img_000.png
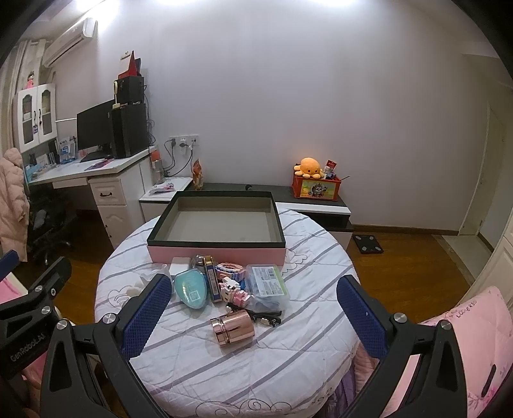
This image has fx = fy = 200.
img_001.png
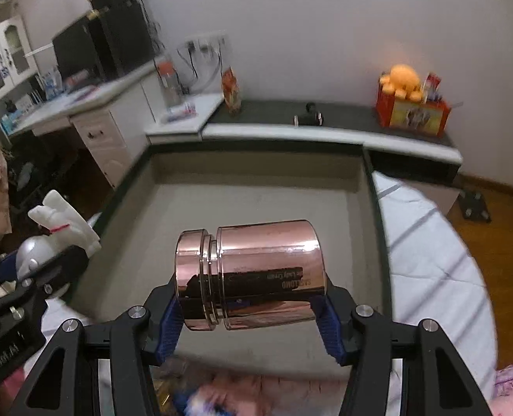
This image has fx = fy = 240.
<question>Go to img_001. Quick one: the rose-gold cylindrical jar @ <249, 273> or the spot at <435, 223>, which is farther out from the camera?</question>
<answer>The spot at <435, 223>.</answer>
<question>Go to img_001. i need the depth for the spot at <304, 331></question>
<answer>17.7 centimetres.</answer>
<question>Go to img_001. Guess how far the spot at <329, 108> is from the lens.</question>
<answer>103.7 centimetres.</answer>
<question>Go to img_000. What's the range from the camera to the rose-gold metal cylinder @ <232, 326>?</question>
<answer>24.2 centimetres.</answer>
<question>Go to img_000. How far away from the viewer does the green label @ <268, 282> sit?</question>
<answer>31.7 centimetres.</answer>
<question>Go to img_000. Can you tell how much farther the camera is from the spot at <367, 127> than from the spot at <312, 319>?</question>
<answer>95.8 centimetres.</answer>
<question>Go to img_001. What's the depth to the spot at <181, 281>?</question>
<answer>8.1 centimetres.</answer>
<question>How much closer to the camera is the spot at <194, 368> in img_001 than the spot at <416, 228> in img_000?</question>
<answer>154.0 centimetres.</answer>
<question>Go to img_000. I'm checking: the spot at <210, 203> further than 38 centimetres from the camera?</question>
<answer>Yep.</answer>
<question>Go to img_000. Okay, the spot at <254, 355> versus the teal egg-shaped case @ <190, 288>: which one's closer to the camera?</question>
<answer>The spot at <254, 355>.</answer>
